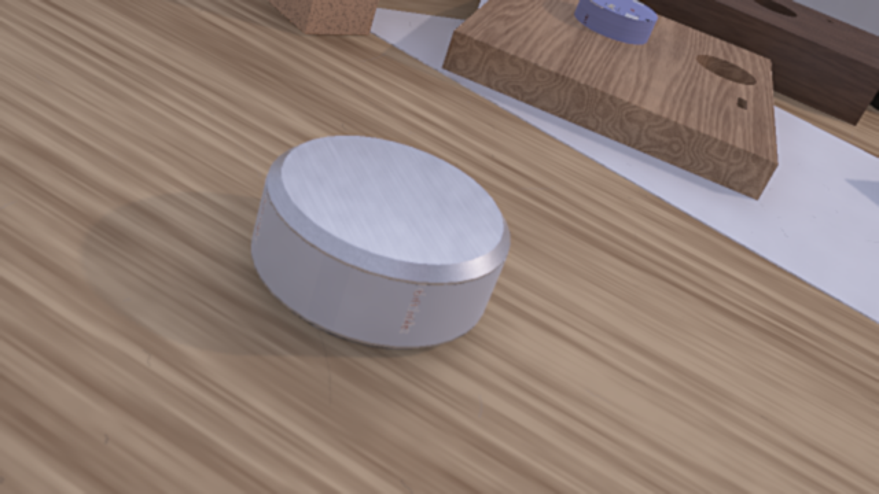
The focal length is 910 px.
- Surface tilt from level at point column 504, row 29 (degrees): 0
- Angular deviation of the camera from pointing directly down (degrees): 59
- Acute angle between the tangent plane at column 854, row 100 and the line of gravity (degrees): 0
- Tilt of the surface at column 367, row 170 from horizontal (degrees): 0
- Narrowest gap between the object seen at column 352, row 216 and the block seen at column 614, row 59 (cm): 16.9
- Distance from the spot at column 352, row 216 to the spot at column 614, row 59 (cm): 30.2
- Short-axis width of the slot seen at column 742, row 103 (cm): 0.6
